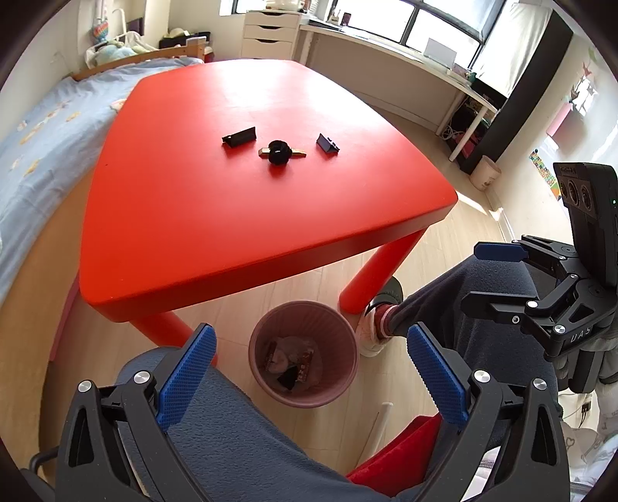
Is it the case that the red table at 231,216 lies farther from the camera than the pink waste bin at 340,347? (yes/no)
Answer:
No
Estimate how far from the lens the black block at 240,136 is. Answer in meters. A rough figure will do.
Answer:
0.26 m
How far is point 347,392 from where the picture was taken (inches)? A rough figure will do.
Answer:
23 in
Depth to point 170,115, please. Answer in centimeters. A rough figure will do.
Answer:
29 cm
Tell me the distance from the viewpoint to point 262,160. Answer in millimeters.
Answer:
260 mm
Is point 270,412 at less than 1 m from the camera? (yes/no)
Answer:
Yes
